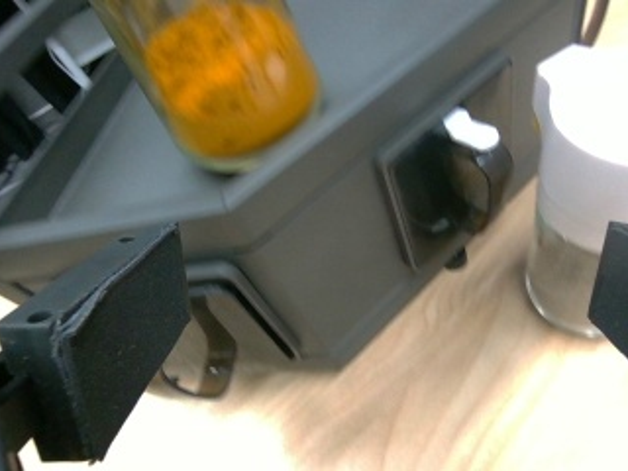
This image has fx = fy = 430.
From the camera's point of view, which is nearer: point (108, 375) or point (456, 418)? Return JSON. Answer: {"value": "point (108, 375)"}
Estimate how far point (108, 375) lies from point (483, 305) in the physical scene. (Unit: m) Return JSON. Answer: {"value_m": 0.195}
depth of point (483, 305)
(Unit: m) Return JSON. Answer: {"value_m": 0.220}
